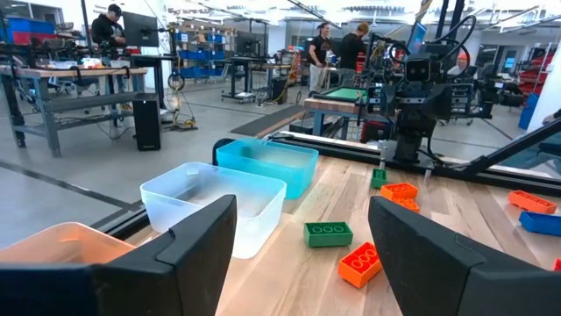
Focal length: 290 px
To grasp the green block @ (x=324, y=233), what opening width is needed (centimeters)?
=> 3.4 cm
